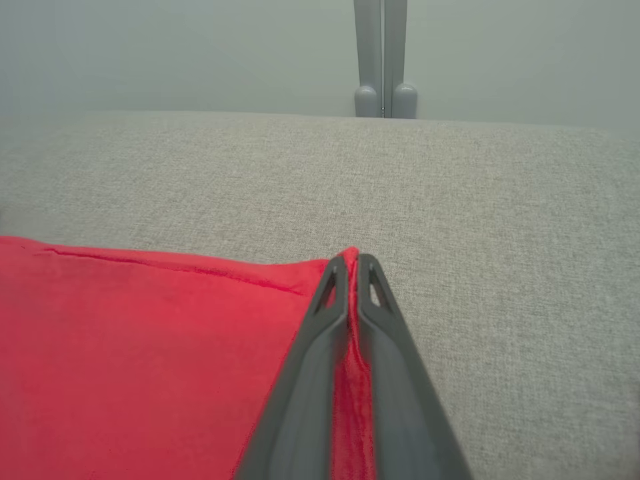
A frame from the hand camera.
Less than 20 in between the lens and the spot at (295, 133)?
yes

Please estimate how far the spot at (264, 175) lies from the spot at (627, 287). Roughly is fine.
I get 9 in.

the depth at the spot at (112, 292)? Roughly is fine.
8 in.

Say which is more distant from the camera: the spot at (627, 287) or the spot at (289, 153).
It's the spot at (289, 153).

